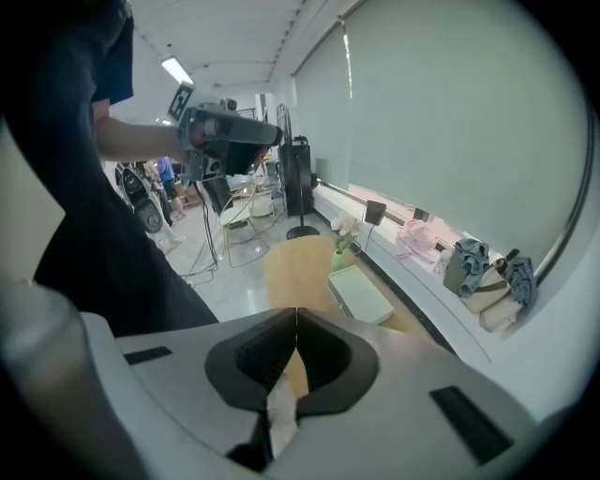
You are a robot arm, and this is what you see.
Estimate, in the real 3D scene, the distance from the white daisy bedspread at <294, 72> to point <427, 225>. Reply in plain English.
I'd need a view that shows the white daisy bedspread, and this one doesn't.
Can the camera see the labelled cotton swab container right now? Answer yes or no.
no
